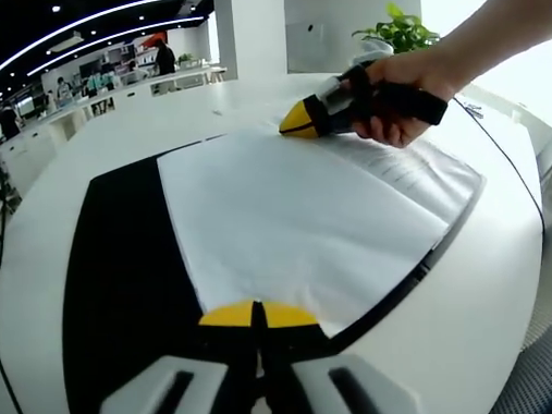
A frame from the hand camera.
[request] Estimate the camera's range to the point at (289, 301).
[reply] 12.5 cm
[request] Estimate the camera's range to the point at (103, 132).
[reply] 46.3 cm
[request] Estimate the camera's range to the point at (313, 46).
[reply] 273.7 cm
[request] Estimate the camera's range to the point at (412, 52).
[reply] 17.5 cm
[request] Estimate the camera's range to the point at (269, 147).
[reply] 27.8 cm
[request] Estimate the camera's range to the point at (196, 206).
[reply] 19.8 cm
